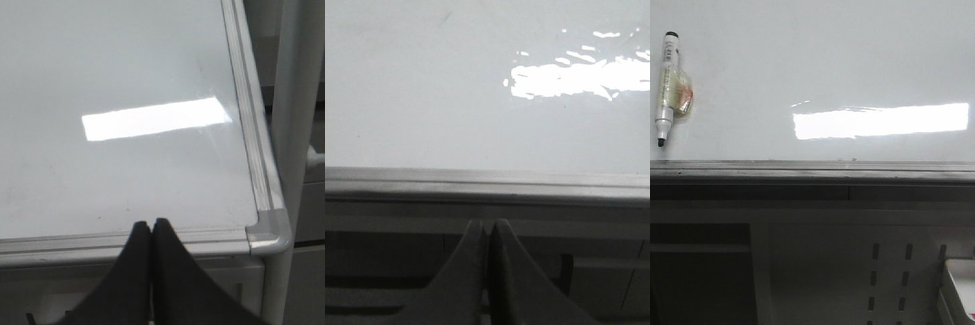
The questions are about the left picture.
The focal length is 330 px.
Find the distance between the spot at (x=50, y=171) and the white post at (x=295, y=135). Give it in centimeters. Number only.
19.0
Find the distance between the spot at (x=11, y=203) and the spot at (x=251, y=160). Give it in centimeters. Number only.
19.0
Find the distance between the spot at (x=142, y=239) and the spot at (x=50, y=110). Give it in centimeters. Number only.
21.9
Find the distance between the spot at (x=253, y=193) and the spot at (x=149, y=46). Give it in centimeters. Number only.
16.1
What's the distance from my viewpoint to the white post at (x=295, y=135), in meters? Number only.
0.243
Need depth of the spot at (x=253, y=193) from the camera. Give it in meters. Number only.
0.257
